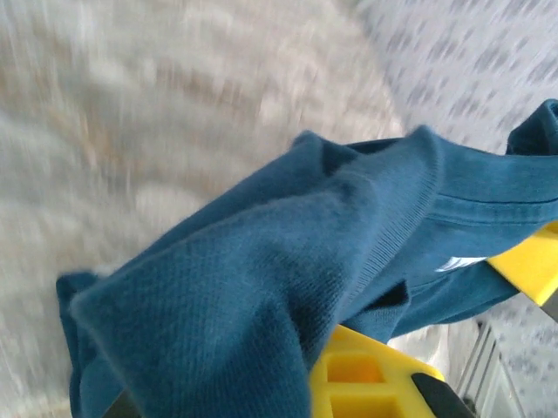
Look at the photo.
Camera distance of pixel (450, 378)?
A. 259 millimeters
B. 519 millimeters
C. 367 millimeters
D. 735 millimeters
B
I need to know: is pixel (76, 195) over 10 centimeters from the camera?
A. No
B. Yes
B
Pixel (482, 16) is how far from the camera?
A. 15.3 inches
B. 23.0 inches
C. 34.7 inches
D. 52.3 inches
B
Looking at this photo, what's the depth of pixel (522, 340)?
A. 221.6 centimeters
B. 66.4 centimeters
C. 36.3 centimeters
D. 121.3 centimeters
B
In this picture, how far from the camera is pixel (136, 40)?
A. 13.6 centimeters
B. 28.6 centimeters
B
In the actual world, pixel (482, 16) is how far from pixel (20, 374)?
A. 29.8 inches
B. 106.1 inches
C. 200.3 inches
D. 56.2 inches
A
